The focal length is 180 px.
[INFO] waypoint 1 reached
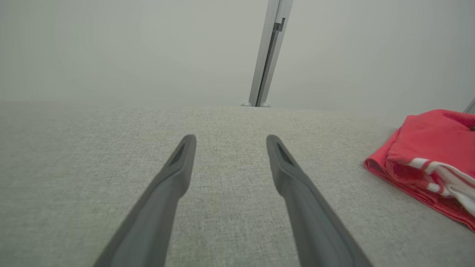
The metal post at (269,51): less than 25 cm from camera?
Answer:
No.
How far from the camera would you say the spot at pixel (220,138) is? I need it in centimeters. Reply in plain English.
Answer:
Measured from the camera, the spot at pixel (220,138) is 21 cm away.
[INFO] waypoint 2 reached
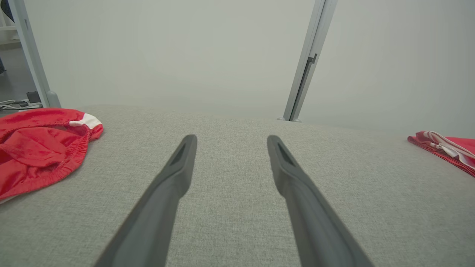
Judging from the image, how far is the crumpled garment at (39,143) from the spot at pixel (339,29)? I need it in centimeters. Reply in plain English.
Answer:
The segment joining the crumpled garment at (39,143) and the spot at pixel (339,29) has a length of 80 cm.
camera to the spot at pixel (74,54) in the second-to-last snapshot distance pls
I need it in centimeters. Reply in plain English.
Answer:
The range from the camera to the spot at pixel (74,54) in the second-to-last snapshot is 45 cm.
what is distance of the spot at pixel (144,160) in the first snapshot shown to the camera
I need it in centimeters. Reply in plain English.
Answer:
The range from the camera to the spot at pixel (144,160) in the first snapshot shown is 17 cm.
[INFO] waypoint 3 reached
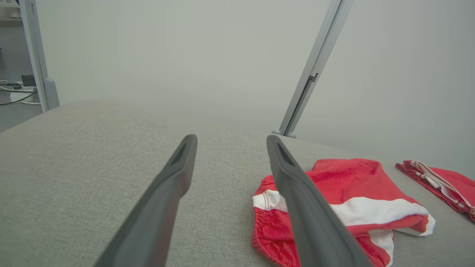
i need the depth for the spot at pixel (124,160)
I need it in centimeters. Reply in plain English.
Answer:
The spot at pixel (124,160) appears at a camera distance of 28 cm.
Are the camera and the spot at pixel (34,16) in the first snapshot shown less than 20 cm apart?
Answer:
No.
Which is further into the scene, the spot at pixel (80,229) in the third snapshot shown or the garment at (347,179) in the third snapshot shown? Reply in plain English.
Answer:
Comparing how far the spot at pixel (80,229) in the third snapshot shown and the garment at (347,179) in the third snapshot shown are from the camera, the farther is the garment at (347,179) in the third snapshot shown.
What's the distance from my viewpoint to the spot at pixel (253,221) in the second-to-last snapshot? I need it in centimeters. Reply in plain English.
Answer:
From the look of it, the spot at pixel (253,221) in the second-to-last snapshot is 21 cm from the camera.
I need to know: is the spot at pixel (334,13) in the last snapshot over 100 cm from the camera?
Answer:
No.
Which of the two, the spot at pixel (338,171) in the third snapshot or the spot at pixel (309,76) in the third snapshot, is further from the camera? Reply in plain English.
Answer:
For the spot at pixel (338,171) in the third snapshot versus the spot at pixel (309,76) in the third snapshot, the deeper object is the spot at pixel (309,76) in the third snapshot.
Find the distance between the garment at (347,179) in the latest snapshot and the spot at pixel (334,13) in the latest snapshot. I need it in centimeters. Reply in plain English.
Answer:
Measured in 3D, the distance from the garment at (347,179) in the latest snapshot to the spot at pixel (334,13) in the latest snapshot is 57 cm.
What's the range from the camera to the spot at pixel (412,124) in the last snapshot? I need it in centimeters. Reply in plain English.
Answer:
The depth at the spot at pixel (412,124) in the last snapshot is 75 cm.
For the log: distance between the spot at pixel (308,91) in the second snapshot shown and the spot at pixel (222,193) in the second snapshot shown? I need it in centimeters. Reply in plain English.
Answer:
The spot at pixel (308,91) in the second snapshot shown and the spot at pixel (222,193) in the second snapshot shown are 61 cm apart.
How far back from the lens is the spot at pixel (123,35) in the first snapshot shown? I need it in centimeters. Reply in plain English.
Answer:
The camera is separated from the spot at pixel (123,35) in the first snapshot shown by 45 cm.
